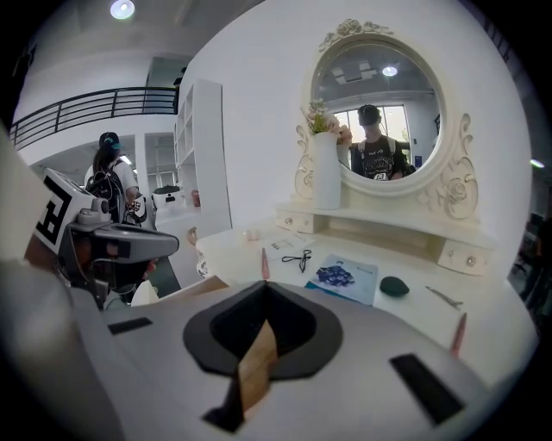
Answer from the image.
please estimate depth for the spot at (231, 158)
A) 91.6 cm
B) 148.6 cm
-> A
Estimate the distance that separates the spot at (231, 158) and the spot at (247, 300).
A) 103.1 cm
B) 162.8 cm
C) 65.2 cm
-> A
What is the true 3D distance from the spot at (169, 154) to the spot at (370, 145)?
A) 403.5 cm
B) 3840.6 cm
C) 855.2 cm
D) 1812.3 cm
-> A
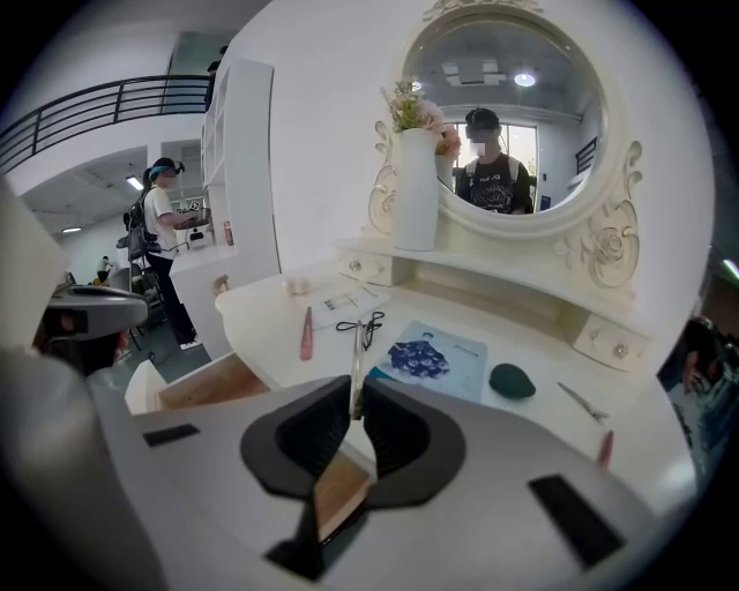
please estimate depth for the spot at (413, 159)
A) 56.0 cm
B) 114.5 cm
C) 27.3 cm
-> C
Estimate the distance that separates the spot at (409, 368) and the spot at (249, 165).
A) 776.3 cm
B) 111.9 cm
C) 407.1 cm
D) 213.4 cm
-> B
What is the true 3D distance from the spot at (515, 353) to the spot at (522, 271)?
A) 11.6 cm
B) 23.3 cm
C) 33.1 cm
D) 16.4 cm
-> D
